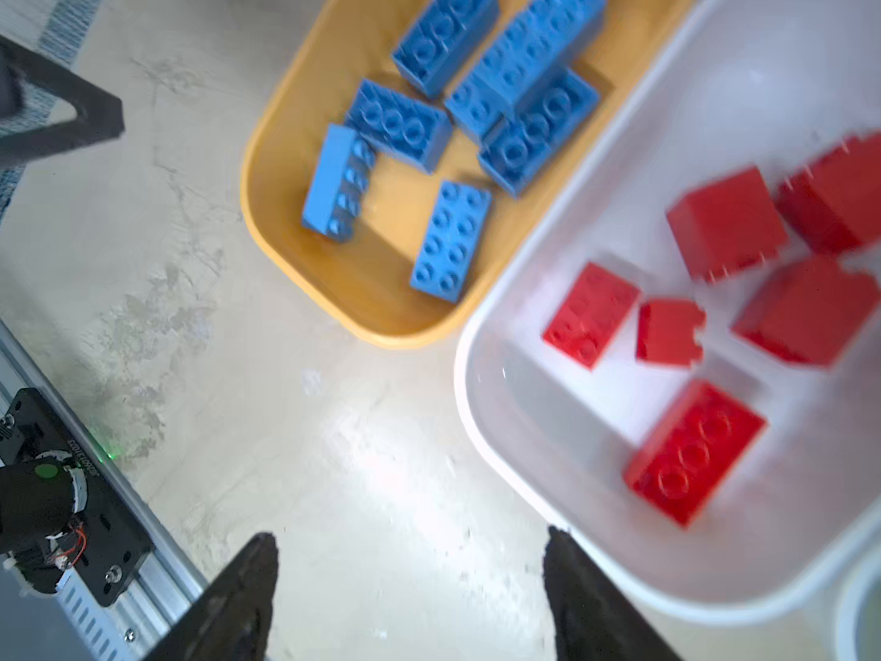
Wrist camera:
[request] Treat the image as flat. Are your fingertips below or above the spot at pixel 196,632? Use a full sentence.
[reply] In the image, the fingertips are above the spot at pixel 196,632.
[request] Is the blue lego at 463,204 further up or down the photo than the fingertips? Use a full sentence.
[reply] The blue lego at 463,204 is further up in the photo.
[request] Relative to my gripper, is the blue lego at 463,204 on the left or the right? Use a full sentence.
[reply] Horizontally, the blue lego at 463,204 is offset from the gripper to the right.
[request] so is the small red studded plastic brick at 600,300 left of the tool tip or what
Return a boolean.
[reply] False
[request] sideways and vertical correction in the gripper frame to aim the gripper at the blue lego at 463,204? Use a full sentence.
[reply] The in-plane displacement from the gripper axis to the blue lego at 463,204 amounts to 3.4 cm to the right and 3.9 cm up.
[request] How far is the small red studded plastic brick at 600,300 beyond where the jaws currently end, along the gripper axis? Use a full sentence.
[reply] For the fingertips to be even with the small red studded plastic brick at 600,300, the arm must advance 13.9 cm.
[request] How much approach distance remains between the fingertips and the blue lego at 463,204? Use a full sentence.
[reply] In the pointing direction, the distance still to close between the jaws and the blue lego at 463,204 is 18.6 cm.
